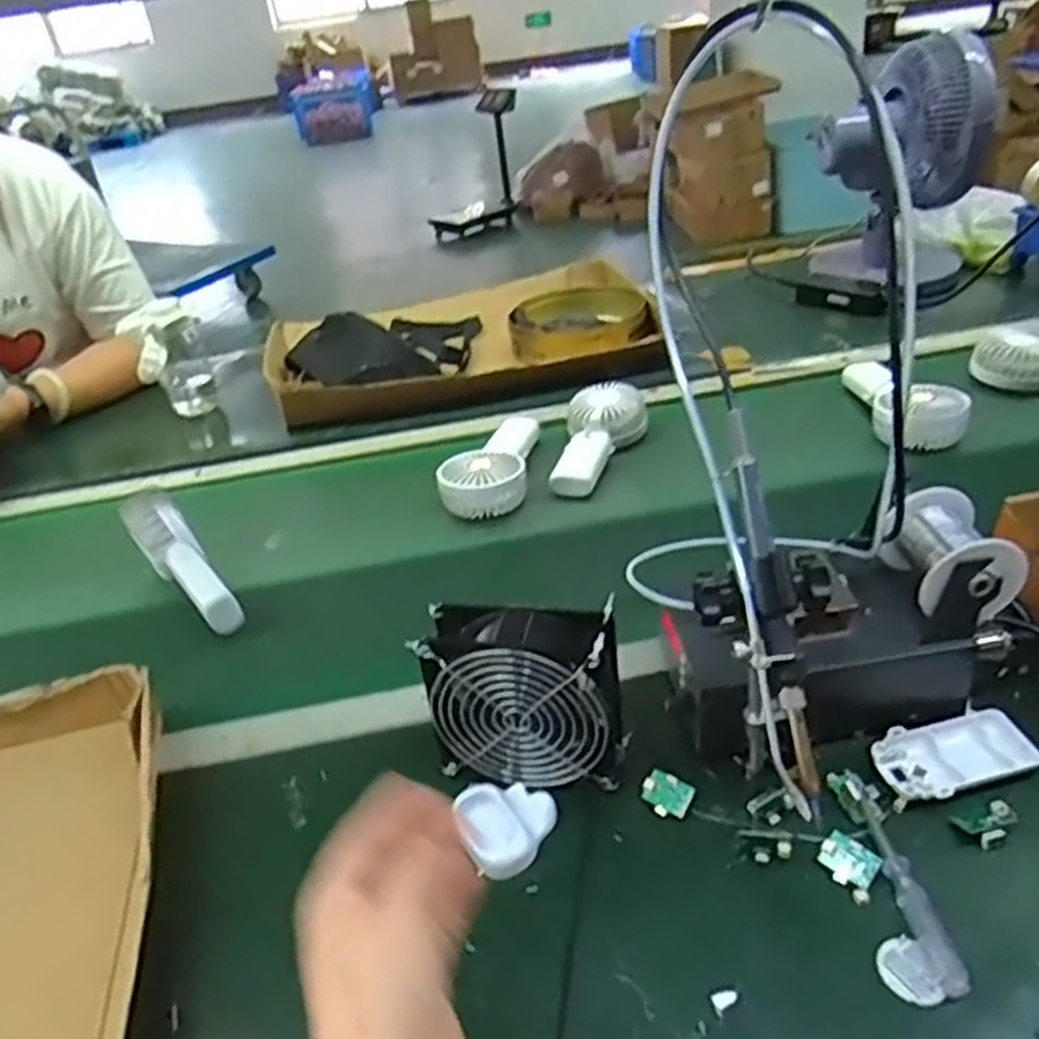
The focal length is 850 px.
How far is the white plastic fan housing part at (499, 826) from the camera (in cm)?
54.2
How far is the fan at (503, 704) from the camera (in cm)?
55.3
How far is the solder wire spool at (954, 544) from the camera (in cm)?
53.8
